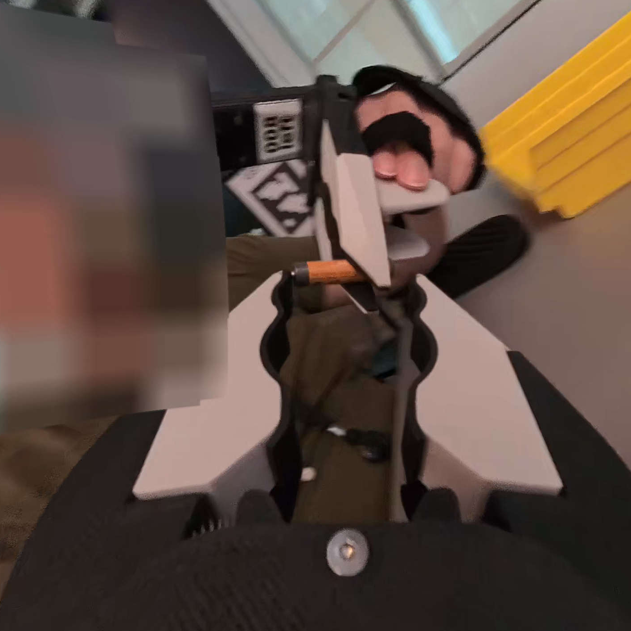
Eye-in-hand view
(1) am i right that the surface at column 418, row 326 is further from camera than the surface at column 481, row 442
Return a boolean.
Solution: True
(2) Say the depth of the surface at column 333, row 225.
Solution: 19.3 centimeters.
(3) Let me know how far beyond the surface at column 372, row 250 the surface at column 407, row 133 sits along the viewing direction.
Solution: 2.7 centimeters.
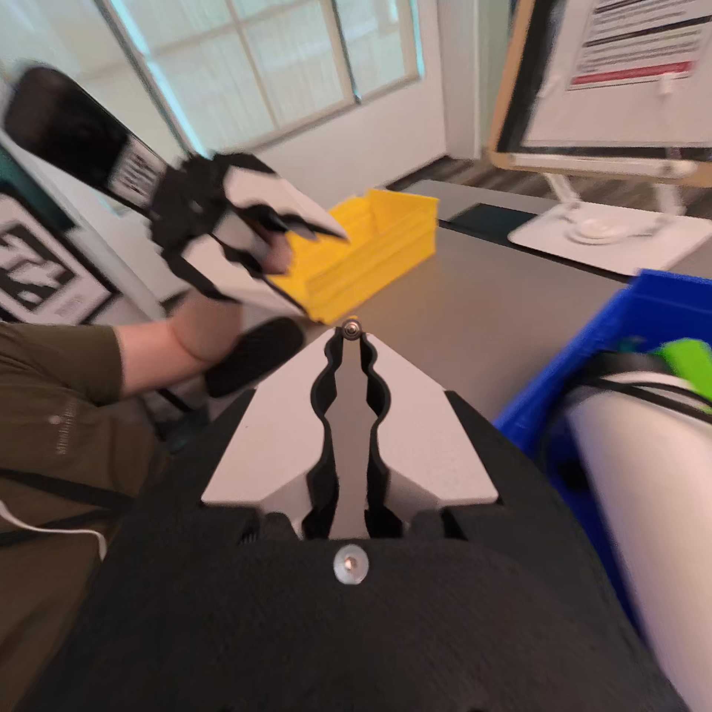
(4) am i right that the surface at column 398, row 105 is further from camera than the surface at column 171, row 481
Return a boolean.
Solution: True
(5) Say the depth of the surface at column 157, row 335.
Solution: 43.1 centimeters.
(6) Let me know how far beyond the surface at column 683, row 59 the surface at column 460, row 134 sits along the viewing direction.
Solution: 274.9 centimeters.
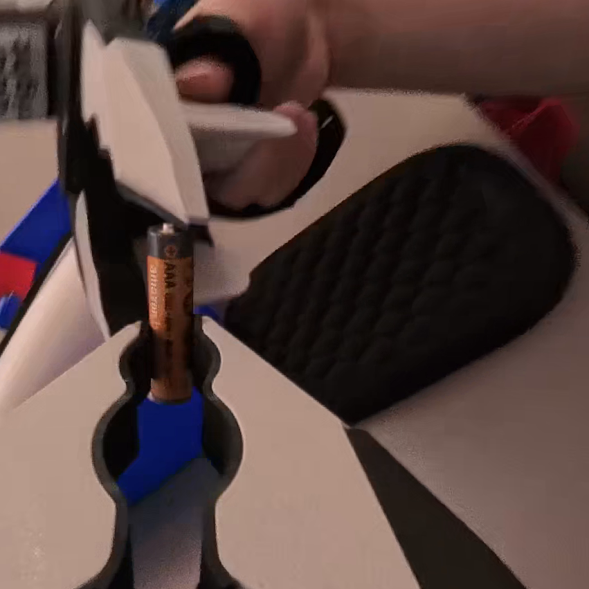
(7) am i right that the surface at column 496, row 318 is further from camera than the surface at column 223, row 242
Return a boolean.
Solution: False
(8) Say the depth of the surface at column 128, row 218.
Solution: 20.0 centimeters.
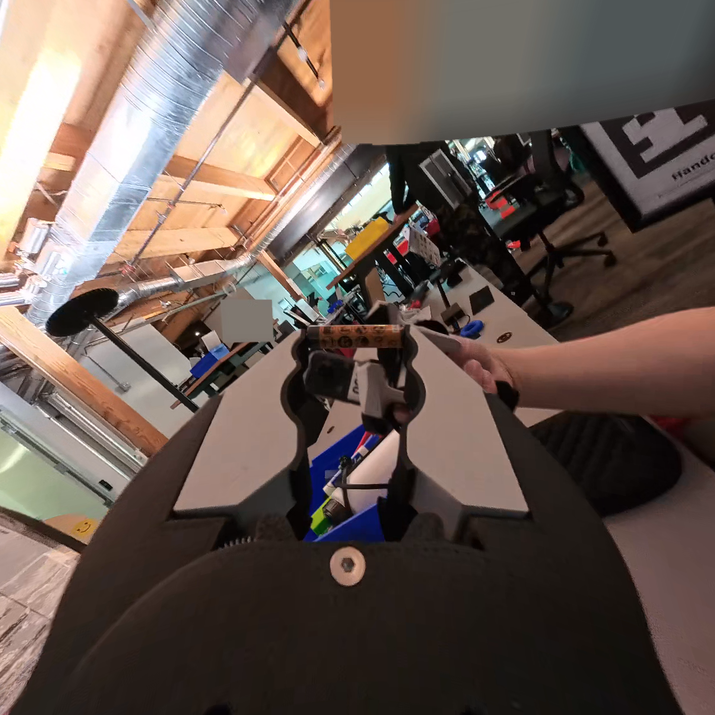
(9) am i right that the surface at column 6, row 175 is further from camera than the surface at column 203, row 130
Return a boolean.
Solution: False
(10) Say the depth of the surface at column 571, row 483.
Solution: 6.7 centimeters.
